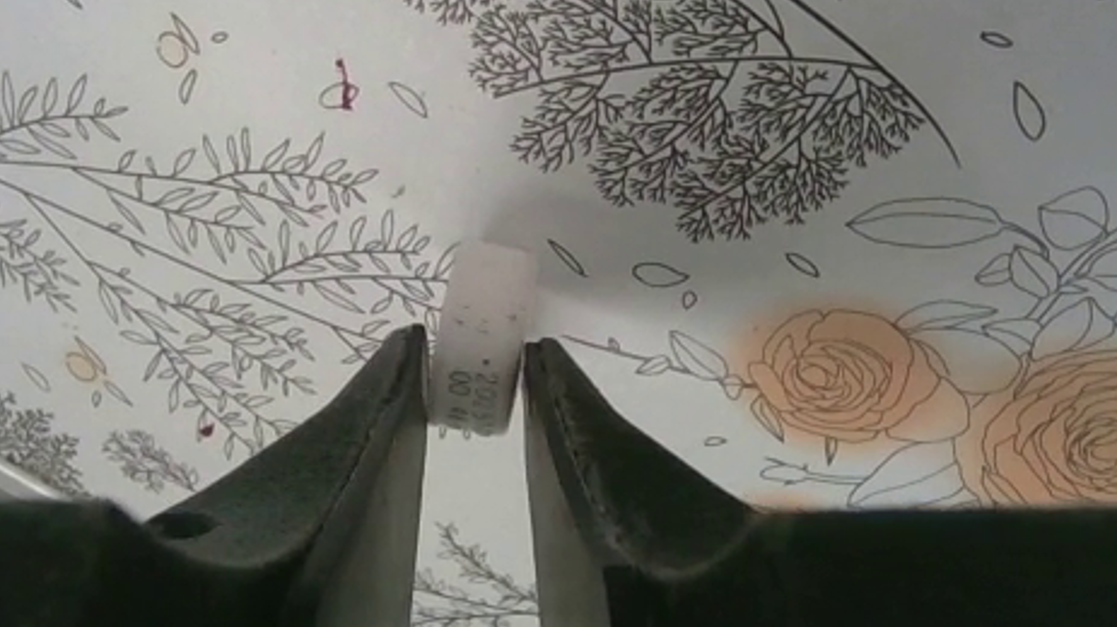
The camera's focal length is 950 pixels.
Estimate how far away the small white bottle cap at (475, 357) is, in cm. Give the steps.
Real size ≈ 3.0 cm
Edges: (459, 428), (501, 247)
Size in pixels = √((501 − 459)² + (428 − 247)²) = 186 px
Distance = focal length × real size / size in pixels = 950 × 3.0 / 186 = 15.3 cm
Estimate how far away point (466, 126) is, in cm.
15.1
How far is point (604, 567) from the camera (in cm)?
6.6
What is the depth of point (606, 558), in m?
0.066
